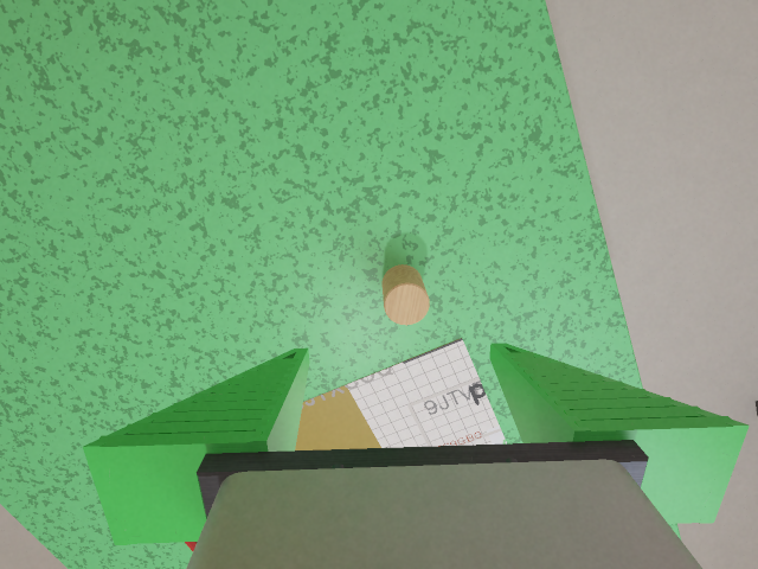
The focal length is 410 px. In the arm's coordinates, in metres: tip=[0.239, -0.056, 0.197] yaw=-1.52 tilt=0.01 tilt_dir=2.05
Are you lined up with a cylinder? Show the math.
Cylinder: pixel (404, 295)
Going straight down, the gripper lands at: (381, 219)
Error right in the image ≈ 0.017 m
Error up in the image ≈ -0.052 m
Image right, in the arm's axes = (cos(yaw), sin(yaw)) = (cos(-1.52), sin(-1.52)) = (0.051, -0.999)
Image up, in the arm's axes = (-sin(yaw), cos(yaw)) = (0.999, 0.051)
Move = error right * image right + error up * image up = 0.017 * (0.051, -0.999) + (-0.052) * (0.999, 0.051) = (-0.051, -0.020) m
Target = tip + move = (0.239, -0.056) + (-0.051, -0.020) = (0.188, -0.076) m
Distance to move = sqrt((-0.051)^2 + (-0.020)^2) = 0.055 m
Lined up (within 0.02 m)? 0.055 >= 0.02, so no
